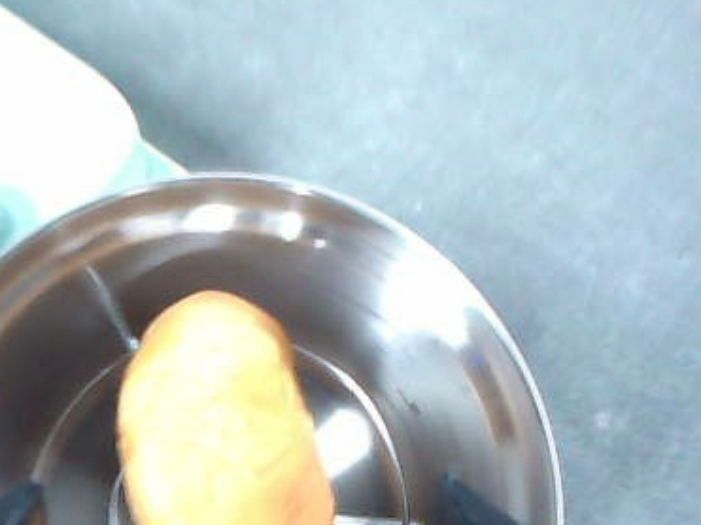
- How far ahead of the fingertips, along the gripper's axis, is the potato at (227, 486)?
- 0.064 m along the approach axis.
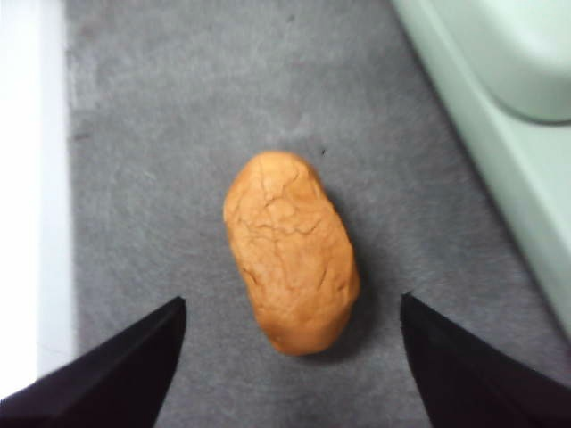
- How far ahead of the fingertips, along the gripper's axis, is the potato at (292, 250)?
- 0.038 m along the approach axis.
